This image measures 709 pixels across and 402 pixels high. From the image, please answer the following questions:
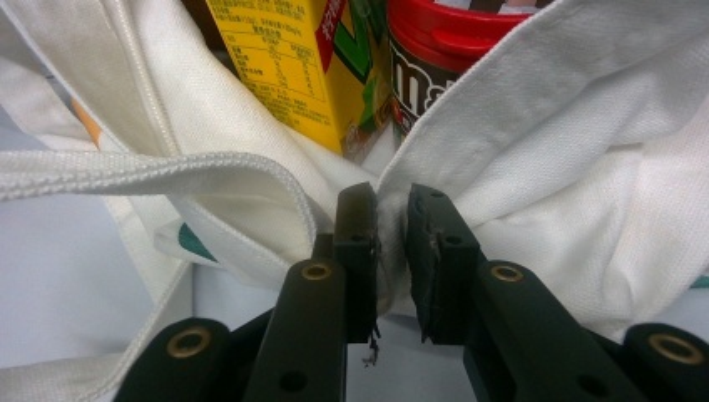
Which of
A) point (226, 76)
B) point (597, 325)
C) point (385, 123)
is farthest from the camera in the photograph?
point (385, 123)

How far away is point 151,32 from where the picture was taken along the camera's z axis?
124 mm

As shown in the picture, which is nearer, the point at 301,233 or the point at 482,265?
the point at 482,265

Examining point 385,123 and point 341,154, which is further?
point 385,123

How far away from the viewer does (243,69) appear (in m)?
0.131

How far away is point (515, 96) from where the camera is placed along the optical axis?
86 millimetres

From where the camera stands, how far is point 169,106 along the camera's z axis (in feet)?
0.395

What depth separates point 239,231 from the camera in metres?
0.087

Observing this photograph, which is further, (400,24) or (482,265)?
(400,24)

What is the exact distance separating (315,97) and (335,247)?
68mm

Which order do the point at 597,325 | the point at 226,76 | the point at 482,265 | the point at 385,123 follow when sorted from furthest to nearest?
the point at 385,123, the point at 226,76, the point at 597,325, the point at 482,265

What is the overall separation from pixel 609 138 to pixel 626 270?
1.71 inches

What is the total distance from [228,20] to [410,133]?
0.076 m

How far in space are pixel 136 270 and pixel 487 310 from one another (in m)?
0.137

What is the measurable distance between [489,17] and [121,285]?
0.155 m

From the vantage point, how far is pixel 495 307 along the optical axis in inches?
2.38

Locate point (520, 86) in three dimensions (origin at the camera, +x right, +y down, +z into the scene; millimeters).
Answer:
(39, -27, 84)

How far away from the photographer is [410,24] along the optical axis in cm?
9.6

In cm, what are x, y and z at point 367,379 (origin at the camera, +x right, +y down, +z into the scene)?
(0.4, 5.7, 11.6)

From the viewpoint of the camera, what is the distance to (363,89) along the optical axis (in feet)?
0.454

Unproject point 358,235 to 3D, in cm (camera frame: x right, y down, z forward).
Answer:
(0.1, 0.7, 7.6)

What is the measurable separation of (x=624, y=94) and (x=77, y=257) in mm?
198

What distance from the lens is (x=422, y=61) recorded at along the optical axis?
0.100m
